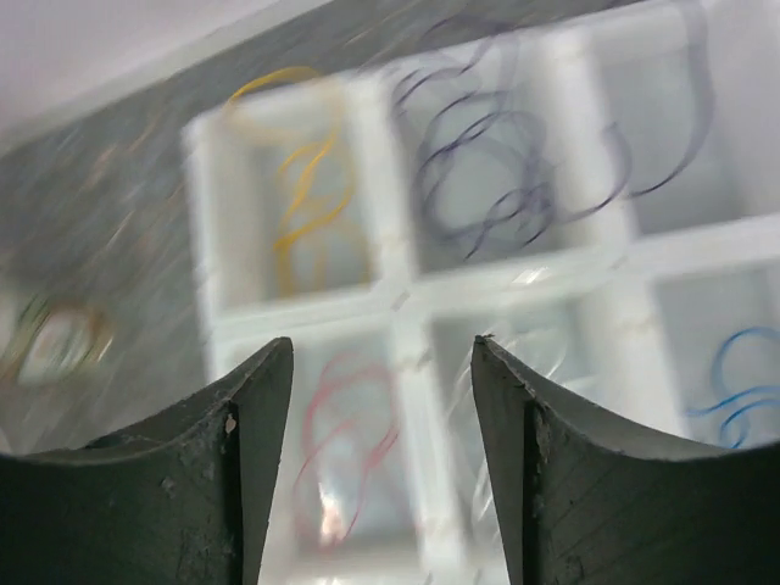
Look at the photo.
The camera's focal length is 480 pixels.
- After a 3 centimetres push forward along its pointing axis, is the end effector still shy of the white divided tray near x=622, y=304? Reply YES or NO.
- YES
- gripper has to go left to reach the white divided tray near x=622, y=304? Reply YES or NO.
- NO
